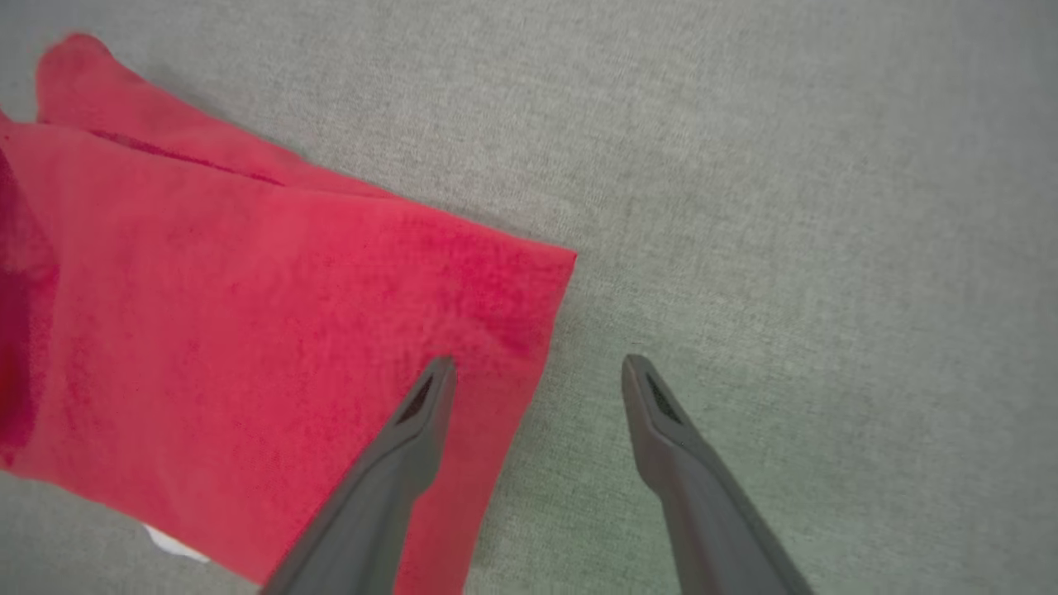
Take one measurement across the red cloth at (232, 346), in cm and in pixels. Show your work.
Physical size ≈ 13.2 cm
Edges: (152, 527), (314, 165)
Apparent size = √((314 − 152)² + (527 − 165)²) = 397 px
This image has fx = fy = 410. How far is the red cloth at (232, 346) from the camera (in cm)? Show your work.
Distance from the camera = focal length × physical size / apparent size = 410 × 13.2 / 397 = 13.6 cm
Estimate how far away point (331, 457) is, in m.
0.118
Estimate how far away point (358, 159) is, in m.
0.162
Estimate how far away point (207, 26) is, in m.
0.180
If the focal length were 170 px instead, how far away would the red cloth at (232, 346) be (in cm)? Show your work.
Distance from the camera = focal length × physical size / apparent size = 170 × 13.2 / 397 = 5.7 cm
